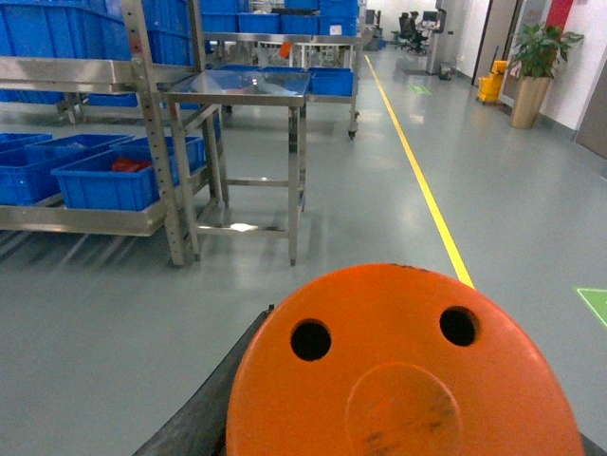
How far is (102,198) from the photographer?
1.503m

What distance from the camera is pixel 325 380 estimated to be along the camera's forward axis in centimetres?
7.4

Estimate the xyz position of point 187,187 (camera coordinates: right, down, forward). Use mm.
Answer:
(-537, -215, 1655)

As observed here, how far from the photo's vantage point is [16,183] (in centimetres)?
152.2

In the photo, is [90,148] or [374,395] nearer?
[374,395]

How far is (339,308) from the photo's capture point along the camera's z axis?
0.080 meters

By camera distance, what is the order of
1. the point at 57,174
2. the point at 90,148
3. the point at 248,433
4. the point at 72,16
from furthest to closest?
the point at 90,148 > the point at 57,174 > the point at 72,16 > the point at 248,433

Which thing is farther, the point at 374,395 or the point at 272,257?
the point at 272,257

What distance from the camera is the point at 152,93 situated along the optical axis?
137.9cm

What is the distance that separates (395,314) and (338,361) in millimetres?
15

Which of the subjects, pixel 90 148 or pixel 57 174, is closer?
pixel 57 174

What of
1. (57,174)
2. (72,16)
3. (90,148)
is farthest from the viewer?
(90,148)

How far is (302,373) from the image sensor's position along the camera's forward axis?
75 mm

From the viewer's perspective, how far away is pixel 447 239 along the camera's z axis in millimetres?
2095

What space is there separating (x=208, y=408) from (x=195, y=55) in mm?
2104

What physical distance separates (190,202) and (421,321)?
1.722m

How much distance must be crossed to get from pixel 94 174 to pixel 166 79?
477 mm

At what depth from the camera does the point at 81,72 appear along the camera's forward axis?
1.212 metres

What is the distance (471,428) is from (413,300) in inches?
0.99

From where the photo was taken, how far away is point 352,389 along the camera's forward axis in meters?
0.072

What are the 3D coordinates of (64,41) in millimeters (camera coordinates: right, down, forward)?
(-775, -615, 1190)

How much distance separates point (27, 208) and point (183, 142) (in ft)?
2.190

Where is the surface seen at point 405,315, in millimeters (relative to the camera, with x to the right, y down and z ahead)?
(20, 16, 79)
